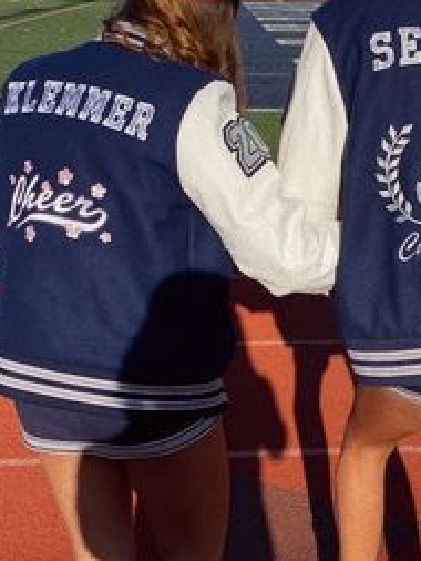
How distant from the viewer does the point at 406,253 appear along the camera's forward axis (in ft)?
6.85

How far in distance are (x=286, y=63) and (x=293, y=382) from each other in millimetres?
18736

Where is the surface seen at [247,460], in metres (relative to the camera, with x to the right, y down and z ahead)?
(0.15, 0.75, 4.46)

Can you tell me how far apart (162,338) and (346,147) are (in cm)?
53

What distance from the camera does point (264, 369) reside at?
5.48m

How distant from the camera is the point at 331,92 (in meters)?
2.13

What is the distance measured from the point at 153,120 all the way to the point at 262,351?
3.85 meters

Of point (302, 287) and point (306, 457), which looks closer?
point (302, 287)

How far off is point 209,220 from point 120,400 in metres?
0.39

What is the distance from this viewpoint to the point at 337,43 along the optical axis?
6.92 ft

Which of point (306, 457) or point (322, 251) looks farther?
point (306, 457)

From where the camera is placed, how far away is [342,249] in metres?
2.14

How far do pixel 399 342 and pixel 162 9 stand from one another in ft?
2.65

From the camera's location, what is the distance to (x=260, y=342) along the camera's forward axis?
590cm

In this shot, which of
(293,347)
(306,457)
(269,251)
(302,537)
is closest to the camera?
(269,251)

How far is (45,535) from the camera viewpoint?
387 centimetres

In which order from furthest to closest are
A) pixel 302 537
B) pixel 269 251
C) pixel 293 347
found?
pixel 293 347 → pixel 302 537 → pixel 269 251

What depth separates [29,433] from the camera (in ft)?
7.44

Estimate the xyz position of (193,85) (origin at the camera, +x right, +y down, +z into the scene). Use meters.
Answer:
(-0.03, -0.36, 2.00)

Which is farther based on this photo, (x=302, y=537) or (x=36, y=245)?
(x=302, y=537)

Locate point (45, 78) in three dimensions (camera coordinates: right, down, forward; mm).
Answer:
(-315, -388, 2114)

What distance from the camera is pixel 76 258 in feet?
6.80

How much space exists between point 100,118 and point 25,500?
248 cm
